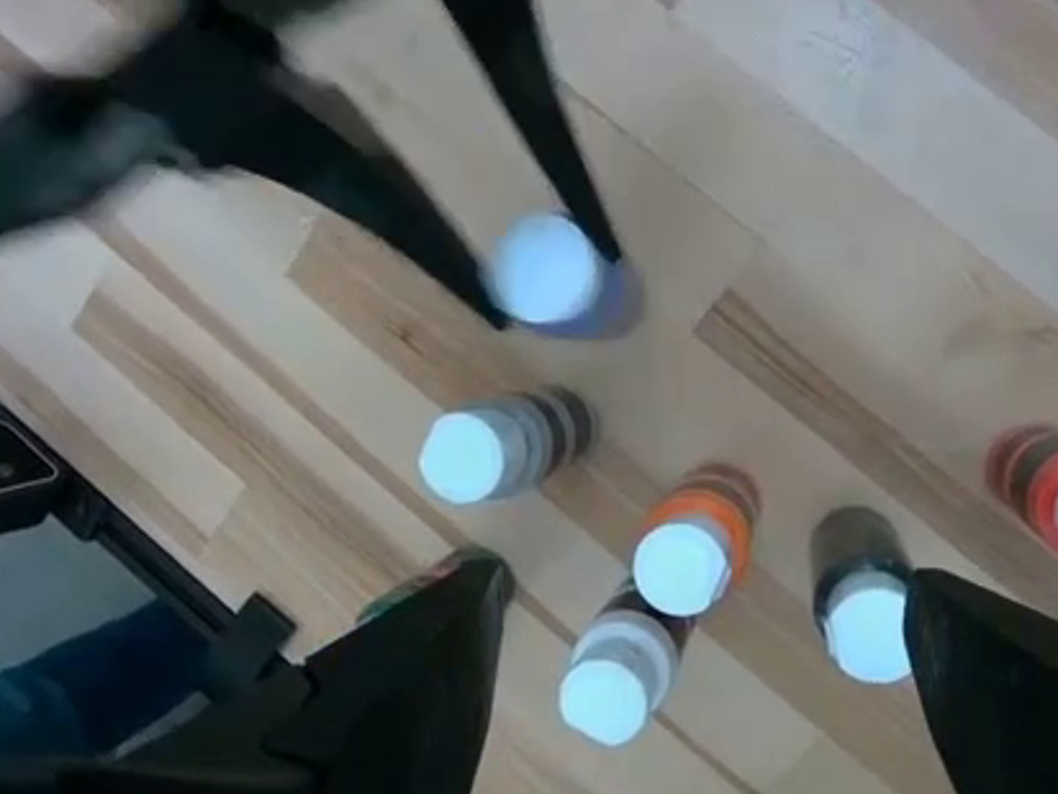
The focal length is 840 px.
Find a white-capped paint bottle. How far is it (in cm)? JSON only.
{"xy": [502, 443], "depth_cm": 24.0}
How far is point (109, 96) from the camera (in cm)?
16.6
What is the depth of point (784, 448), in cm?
32.2
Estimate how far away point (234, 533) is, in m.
0.377
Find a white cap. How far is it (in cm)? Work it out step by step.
Pixel: (545, 260)
Edges: (491, 268), (602, 268)
Span in the image = 602 - 491 = 111 px
True span ~ 2.7 cm
Distance from the camera = focal length * true span / span in the image = 840 * 2.7 / 111 = 20.4 cm
